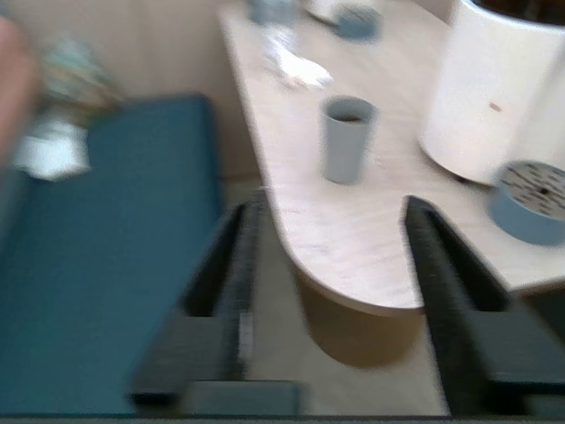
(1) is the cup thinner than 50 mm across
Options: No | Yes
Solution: No
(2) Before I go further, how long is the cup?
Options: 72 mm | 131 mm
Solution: 131 mm
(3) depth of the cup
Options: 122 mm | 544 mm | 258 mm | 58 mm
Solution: 544 mm
